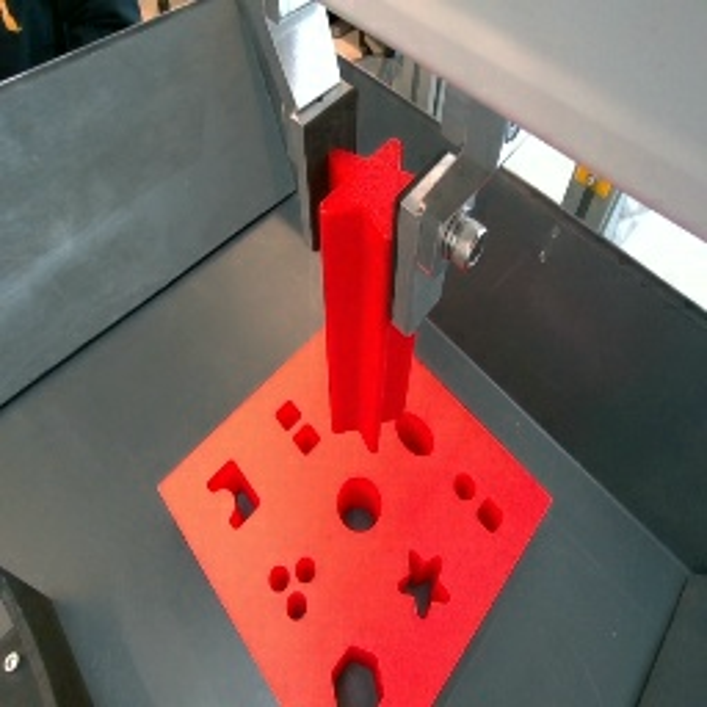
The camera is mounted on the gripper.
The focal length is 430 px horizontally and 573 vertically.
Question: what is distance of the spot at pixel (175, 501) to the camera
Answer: about 344 mm

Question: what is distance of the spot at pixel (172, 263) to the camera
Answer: about 519 mm

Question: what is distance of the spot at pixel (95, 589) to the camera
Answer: about 359 mm

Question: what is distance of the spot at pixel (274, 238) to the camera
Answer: about 561 mm

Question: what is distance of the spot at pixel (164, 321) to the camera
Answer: about 493 mm

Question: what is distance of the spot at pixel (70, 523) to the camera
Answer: about 384 mm

